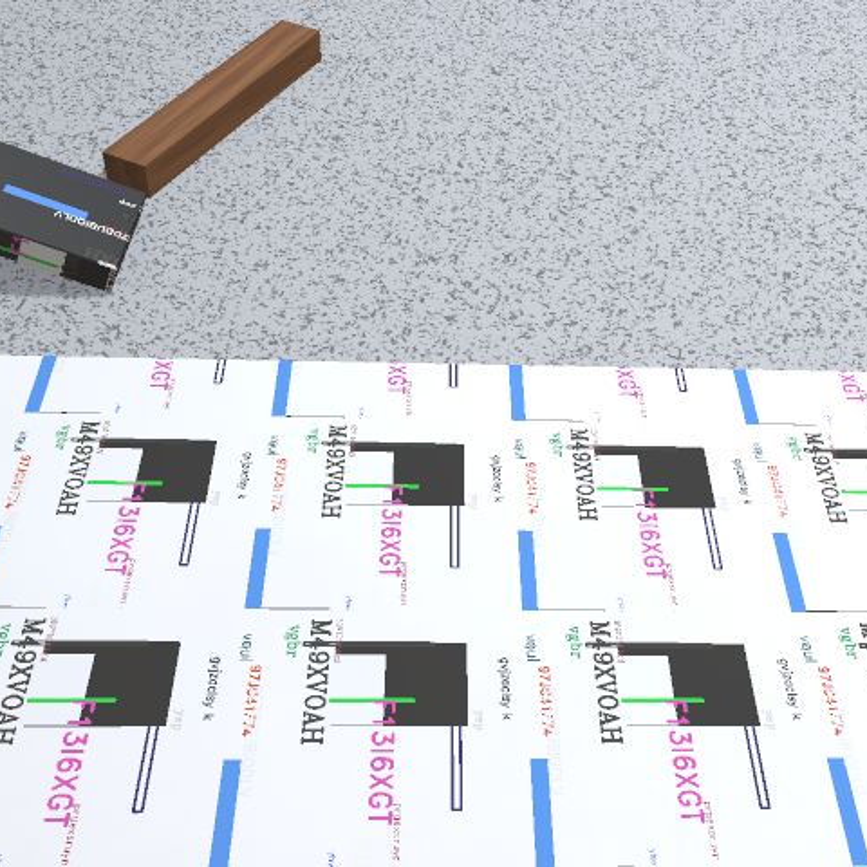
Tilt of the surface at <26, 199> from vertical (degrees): 69
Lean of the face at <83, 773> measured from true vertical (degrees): 90
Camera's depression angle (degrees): 44
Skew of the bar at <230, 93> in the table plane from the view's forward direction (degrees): 27
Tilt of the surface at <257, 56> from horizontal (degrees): 0
